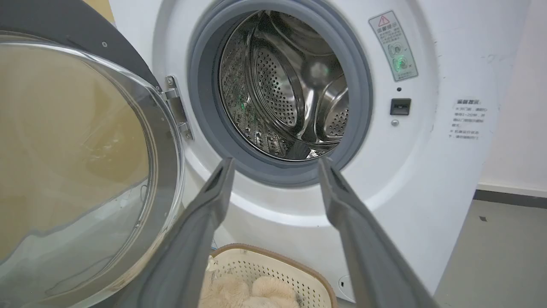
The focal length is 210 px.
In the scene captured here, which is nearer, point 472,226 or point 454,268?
point 454,268

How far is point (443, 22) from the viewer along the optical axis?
199mm

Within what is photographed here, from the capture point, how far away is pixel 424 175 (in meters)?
0.27

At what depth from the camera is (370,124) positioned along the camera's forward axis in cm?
29.6

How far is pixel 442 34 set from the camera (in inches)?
7.99

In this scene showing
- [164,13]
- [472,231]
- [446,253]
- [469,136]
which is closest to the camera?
[469,136]

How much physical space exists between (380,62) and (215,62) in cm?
30.0

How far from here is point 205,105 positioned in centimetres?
43.4

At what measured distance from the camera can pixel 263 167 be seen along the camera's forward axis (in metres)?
0.46

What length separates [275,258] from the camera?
47.5cm

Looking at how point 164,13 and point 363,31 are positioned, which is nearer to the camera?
point 363,31

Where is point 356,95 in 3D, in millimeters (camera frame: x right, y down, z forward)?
(113, -76, 279)

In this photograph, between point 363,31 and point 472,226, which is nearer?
point 363,31

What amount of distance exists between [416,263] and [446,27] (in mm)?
348

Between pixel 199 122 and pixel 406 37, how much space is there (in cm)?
37.8

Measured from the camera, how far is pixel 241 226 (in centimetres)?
52.1

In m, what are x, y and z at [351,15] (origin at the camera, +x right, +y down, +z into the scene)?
(0.096, -0.163, 0.245)

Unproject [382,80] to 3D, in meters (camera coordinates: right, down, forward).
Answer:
(0.140, -0.091, 0.262)

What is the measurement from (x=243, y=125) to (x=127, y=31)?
1.155ft

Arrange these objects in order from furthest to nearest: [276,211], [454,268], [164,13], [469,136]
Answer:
1. [454,268]
2. [276,211]
3. [164,13]
4. [469,136]

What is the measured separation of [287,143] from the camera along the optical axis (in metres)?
0.74

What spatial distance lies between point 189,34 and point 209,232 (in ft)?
1.27

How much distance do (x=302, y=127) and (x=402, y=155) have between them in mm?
475
